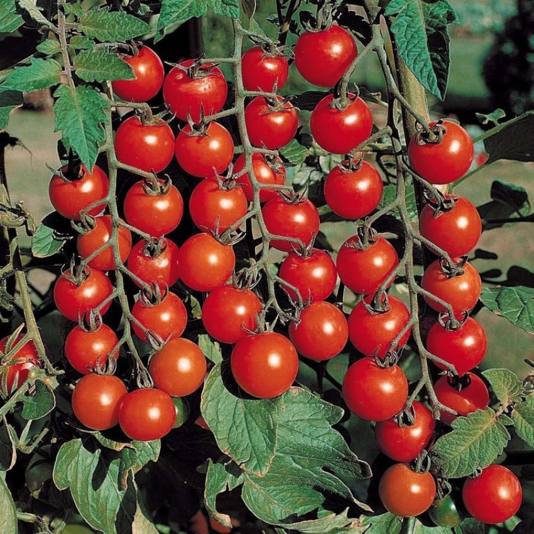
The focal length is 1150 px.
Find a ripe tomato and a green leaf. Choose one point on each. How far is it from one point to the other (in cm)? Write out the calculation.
Ripe tomato: pixel (264, 364), depth: about 53.0 cm
Green leaf: pixel (81, 120), depth: about 50.4 cm
Gap in the image plane: about 13.6 cm
Depth gap = 53.0 - 50.4 = 2.6 cm
Total distance = sqrt(gap in the image plane^2 + depth gap^2) = sqrt(13.6^2 + 2.6^2) = 13.8 cm
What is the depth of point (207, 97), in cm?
55.3
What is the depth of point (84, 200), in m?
0.544
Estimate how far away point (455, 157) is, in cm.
53.9
